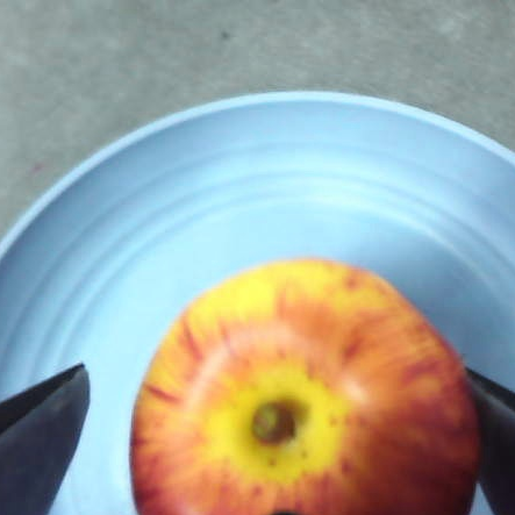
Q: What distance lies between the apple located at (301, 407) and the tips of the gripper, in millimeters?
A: My estimate: 40 mm.
